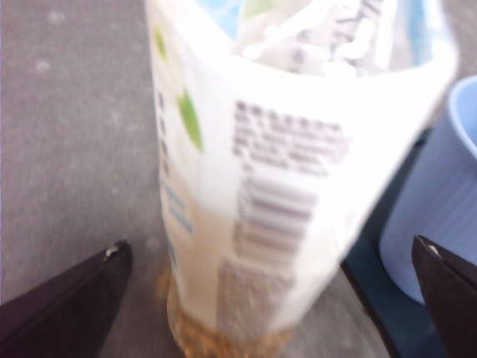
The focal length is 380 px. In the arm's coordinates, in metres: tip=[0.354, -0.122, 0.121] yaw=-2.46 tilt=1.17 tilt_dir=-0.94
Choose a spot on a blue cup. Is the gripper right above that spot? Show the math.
Blue cup: pixel (465, 199)
Where the gripper would land: (252, 354)
Error right in the image ≈ 0.076 m
Error up in the image ≈ 0.029 m
Image right, in the arm's axes = (cos(yaw), sin(yaw)) = (cos(-2.46), sin(-2.46)) = (-0.777, -0.630)
Image up, in the arm's axes = (-sin(yaw), cos(yaw)) = (0.630, -0.777)
Move = error right · image right + error up · image up = 0.076 · (-0.777, -0.630) + 0.029 · (0.630, -0.777) = (-0.041, -0.070) m
Target = tip + move = (0.354, -0.122) + (-0.041, -0.070) = (0.313, -0.192) m
Distance to move = √((-0.041)² + (-0.070)²) = 0.081 m
Lined up (within 0.02 m)? 0.081 ≥ 0.02, so no
